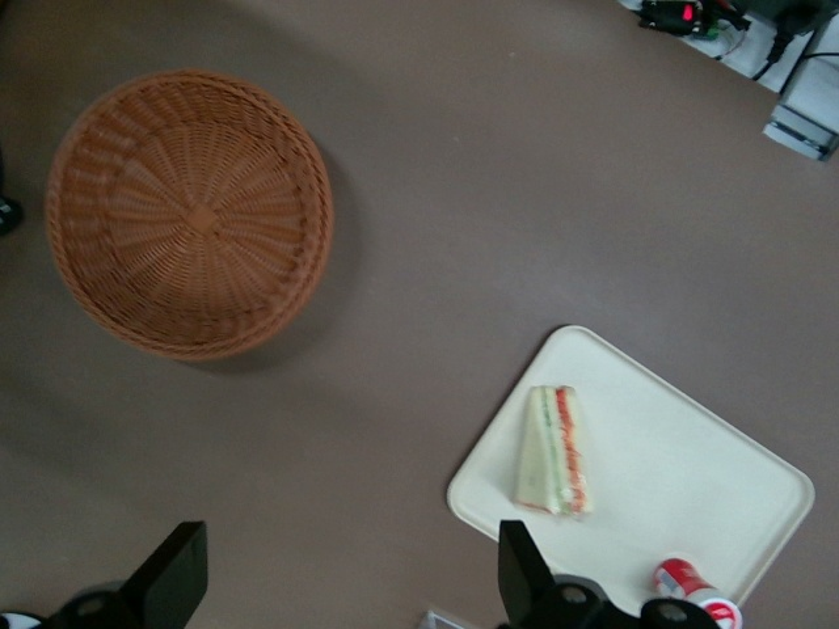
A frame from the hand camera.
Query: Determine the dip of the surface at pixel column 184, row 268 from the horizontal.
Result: approx. 2 deg
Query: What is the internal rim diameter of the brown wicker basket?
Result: approx. 27.2cm
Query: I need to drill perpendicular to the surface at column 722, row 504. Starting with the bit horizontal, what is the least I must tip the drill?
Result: approx. 90 deg
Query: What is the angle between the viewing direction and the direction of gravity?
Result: approx. 3 deg
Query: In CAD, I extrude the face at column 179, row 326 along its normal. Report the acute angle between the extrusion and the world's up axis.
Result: approx. 50 deg
